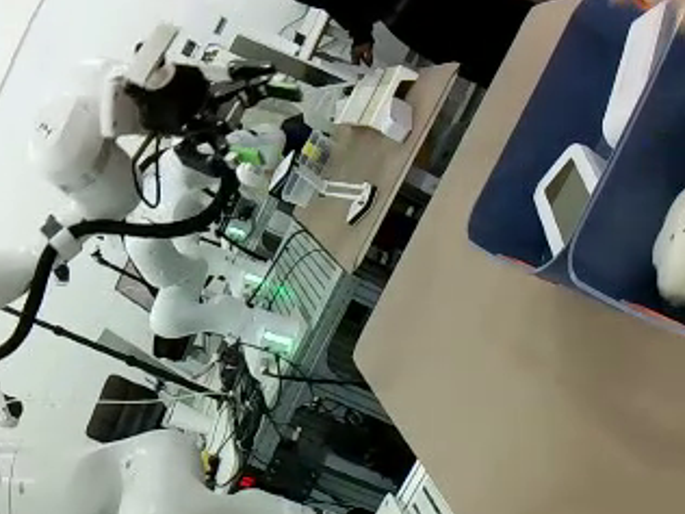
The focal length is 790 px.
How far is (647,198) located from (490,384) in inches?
11.06

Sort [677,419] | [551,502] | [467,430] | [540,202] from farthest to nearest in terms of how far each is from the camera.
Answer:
1. [467,430]
2. [540,202]
3. [551,502]
4. [677,419]

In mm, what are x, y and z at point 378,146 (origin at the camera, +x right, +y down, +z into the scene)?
(99, -306, 2151)

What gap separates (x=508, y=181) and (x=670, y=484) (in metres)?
0.348

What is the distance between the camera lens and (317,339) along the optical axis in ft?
6.638

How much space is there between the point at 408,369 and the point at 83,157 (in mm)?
461

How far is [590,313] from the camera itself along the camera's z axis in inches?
25.62

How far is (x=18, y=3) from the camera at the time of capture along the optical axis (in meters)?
3.191

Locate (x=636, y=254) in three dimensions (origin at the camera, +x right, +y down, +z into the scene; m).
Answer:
(0.215, -0.005, 0.548)

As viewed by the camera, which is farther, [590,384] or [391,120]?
[391,120]

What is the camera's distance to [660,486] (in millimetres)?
479

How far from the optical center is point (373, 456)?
97.53 inches

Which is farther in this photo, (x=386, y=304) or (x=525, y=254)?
(x=386, y=304)

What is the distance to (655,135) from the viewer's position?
0.537 meters

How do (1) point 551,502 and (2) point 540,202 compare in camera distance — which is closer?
(1) point 551,502

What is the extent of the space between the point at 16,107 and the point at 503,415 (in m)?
3.177

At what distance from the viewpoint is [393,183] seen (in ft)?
6.261

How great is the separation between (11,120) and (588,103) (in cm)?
314.6

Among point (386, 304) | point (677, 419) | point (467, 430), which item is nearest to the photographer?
point (677, 419)

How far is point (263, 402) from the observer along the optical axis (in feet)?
6.851

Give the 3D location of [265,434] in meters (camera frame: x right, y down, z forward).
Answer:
(-0.211, 0.486, 2.104)

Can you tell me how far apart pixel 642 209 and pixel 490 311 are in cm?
30.2

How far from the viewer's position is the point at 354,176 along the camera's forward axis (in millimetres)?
2234
